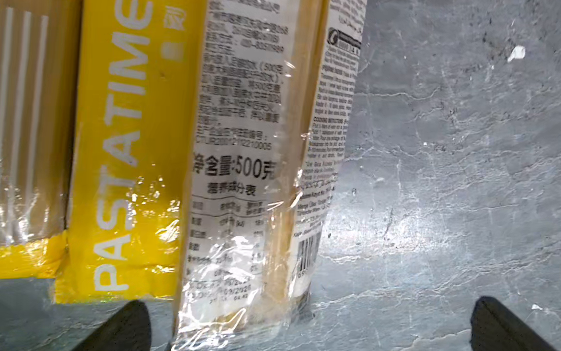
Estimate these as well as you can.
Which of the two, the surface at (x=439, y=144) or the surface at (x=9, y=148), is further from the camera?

surface at (x=439, y=144)

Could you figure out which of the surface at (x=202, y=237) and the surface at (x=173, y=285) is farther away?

surface at (x=173, y=285)

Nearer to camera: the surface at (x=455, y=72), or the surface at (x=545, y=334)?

surface at (x=455, y=72)

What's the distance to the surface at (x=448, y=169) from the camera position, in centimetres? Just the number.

19.9

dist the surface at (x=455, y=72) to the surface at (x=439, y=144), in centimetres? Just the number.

4.3

